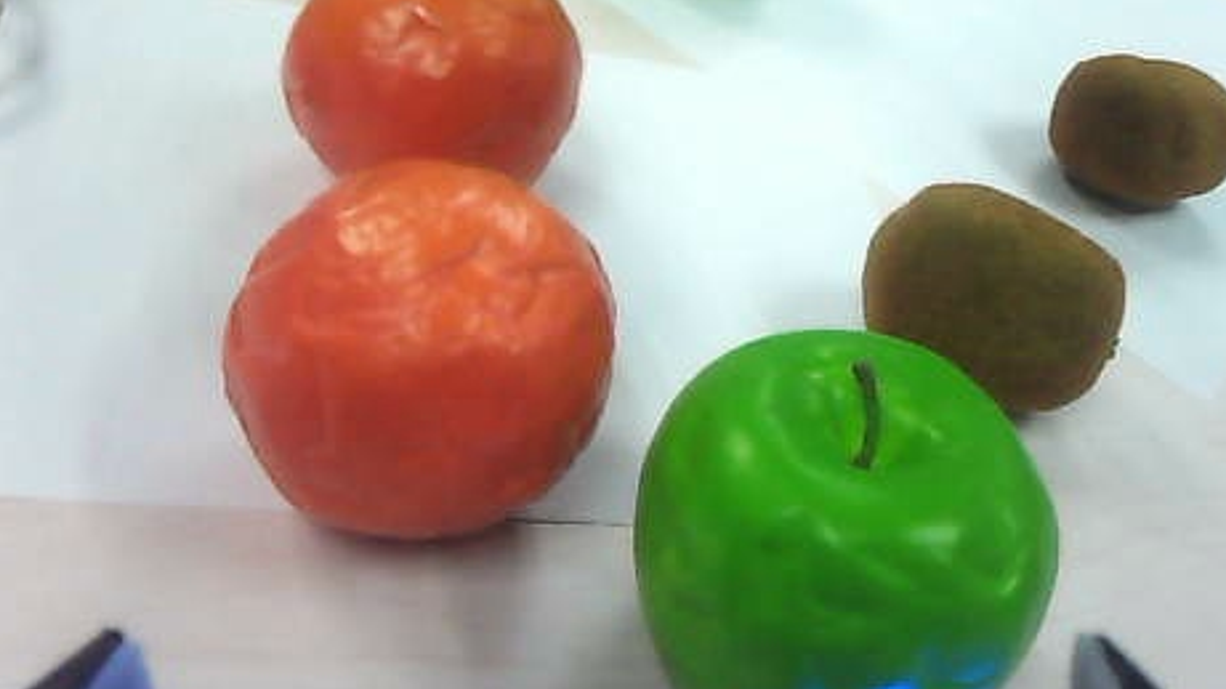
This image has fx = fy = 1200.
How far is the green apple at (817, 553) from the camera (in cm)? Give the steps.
Physical size ≈ 7.8 cm
Endpoints: (653, 636), (1024, 451)
Size in the image = √((1024 − 653)² + (636 − 451)²) = 415 px
Distance = focal length × physical size ÷ size in the image = 1200 × 7.8 ÷ 415 = 22.6 cm
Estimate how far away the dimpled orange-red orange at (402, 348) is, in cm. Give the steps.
Physical size ≈ 7.5 cm
Endpoints: (224, 348), (613, 348)
Size in the image = 613 − 224 = 389 px
Distance = focal length × physical size ÷ size in the image = 1200 × 7.5 ÷ 389 = 23.1 cm
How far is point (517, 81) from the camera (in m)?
0.309
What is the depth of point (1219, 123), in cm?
43.8
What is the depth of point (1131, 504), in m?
0.328
